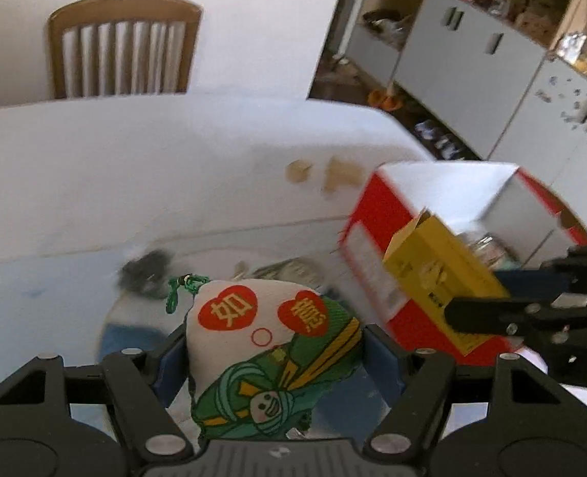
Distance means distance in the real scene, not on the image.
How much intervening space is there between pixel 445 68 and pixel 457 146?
506 mm

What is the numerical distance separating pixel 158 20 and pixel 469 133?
6.097 feet

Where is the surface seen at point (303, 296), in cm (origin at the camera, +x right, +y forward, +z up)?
(0.4, 13.5, -2.1)

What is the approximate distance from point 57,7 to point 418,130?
2265mm

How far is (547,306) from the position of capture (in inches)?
5.36

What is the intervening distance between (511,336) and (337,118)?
55.1 centimetres

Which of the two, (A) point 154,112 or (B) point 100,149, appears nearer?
(B) point 100,149

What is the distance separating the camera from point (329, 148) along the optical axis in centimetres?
55.7

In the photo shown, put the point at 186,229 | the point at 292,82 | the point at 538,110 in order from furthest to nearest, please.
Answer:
the point at 538,110 → the point at 292,82 → the point at 186,229

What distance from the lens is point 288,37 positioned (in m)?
1.241

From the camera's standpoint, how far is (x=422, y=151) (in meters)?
0.643

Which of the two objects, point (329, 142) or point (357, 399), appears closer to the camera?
point (357, 399)

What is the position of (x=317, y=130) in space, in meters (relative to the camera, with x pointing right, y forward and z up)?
(0.039, 0.586, 0.170)

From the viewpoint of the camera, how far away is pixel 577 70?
138.3 centimetres

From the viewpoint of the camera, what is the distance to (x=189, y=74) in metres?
1.194

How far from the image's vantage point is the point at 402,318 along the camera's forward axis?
344 mm

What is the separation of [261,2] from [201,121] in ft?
2.747

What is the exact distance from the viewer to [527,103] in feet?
5.529

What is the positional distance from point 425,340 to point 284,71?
49.87 inches

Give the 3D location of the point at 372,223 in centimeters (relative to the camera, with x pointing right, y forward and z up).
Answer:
(7.7, 36.6, 1.5)

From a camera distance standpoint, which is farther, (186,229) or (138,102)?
(138,102)

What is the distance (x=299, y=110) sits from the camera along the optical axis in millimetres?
614

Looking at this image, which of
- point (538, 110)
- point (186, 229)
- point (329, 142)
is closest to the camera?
point (186, 229)
